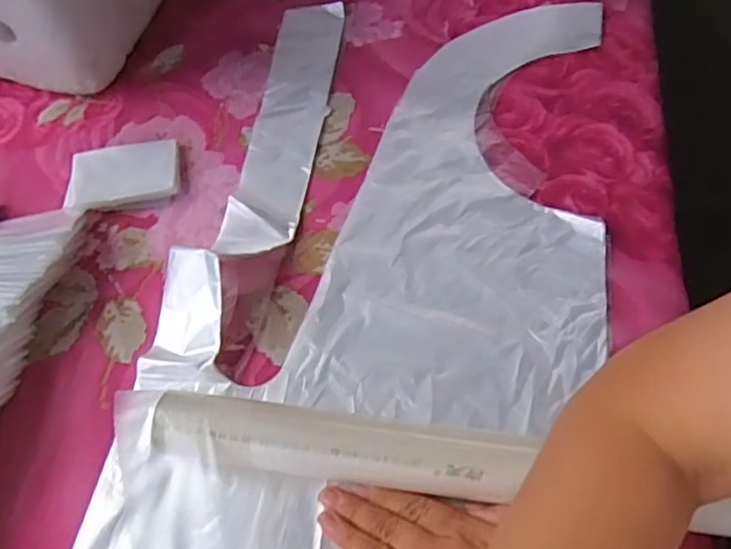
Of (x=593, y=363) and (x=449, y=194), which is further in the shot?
(x=449, y=194)

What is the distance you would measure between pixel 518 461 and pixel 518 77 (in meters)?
0.35

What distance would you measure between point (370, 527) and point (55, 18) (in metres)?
0.47

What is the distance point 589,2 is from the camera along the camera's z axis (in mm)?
589

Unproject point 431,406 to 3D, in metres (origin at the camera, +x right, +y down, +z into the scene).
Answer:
(0.042, 0.084, 0.401)

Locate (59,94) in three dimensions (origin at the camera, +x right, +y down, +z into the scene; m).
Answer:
(-0.281, -0.166, 0.575)

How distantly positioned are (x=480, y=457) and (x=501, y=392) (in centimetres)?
6.2

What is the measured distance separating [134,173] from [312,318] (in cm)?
19.9

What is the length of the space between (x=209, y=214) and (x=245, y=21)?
0.23 metres

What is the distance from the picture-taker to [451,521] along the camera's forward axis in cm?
34.3

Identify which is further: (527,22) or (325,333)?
(527,22)

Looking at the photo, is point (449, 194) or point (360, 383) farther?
point (449, 194)

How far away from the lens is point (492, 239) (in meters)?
0.46

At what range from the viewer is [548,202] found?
0.48 m

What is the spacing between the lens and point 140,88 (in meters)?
0.57

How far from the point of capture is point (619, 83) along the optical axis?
0.54m

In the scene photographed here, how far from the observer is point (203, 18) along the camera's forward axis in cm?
60.4

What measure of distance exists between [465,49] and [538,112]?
9.5 centimetres

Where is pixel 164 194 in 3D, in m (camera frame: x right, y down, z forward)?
(-0.161, -0.064, 0.500)

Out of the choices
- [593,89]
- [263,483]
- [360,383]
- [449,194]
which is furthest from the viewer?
[593,89]

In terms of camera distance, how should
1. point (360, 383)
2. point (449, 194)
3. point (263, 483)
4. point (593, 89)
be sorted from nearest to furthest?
point (263, 483)
point (360, 383)
point (449, 194)
point (593, 89)

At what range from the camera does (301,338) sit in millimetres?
432

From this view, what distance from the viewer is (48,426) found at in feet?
1.36
